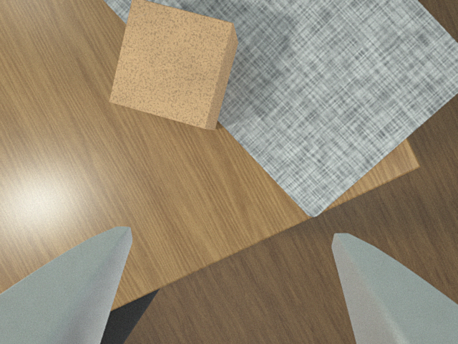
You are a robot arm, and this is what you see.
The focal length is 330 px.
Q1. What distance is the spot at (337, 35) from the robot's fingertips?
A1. Around 246mm

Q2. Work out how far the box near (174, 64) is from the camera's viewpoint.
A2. Around 261mm

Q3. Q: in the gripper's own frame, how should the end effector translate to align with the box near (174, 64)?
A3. 49mm left and 32mm up

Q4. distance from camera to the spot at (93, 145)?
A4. Around 336mm

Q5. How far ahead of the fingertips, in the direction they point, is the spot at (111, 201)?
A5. Around 175mm

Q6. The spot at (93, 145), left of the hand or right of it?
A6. Left

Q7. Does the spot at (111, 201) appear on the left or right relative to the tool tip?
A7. Left

